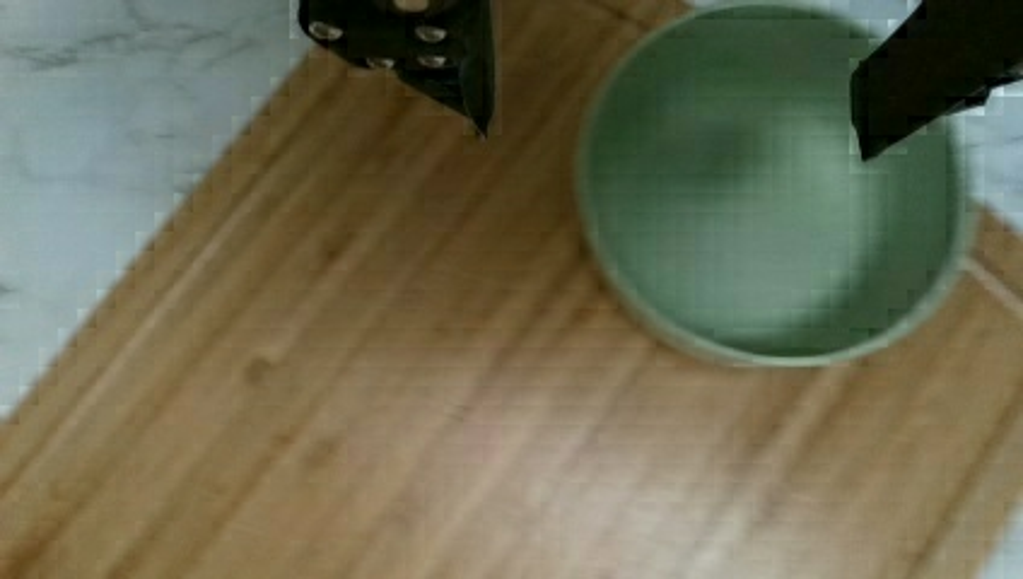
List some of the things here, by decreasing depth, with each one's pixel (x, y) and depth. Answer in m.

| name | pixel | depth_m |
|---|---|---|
| wooden cutting board | [380, 338] | 0.271 |
| green bowl | [727, 199] | 0.270 |

